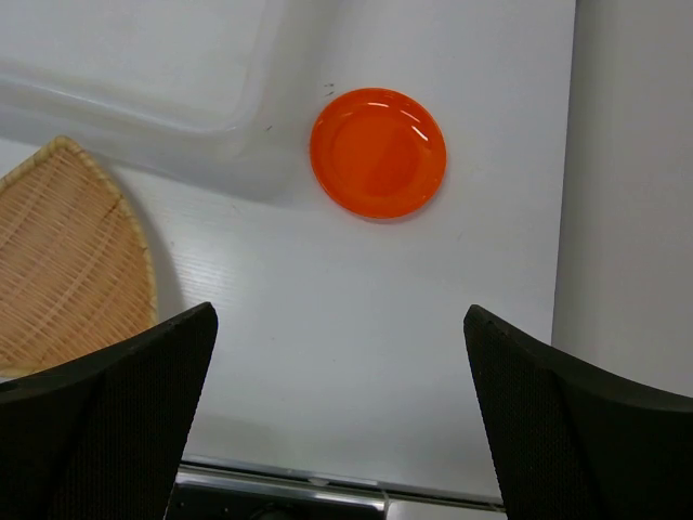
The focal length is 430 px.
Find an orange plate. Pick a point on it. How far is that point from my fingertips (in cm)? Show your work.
Where the fingertips would meet: pixel (339, 311), depth ≈ 14.9 cm
Orange plate: pixel (379, 157), depth ≈ 46.6 cm
Forward = object depth - fingertip depth = 46.6 - 14.9 = 31.7 cm
Right of the fingertips ≈ 3.1 cm
Down from the fingertips ≈ -12.8 cm
Total distance = sqrt(forward^2 + right^2 + down^2) = sqrt(31.7^2 + 3.1^2 + (-12.8)^2) = 34.3 cm
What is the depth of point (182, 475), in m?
0.394
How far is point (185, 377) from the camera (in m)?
0.122
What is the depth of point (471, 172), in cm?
48.5
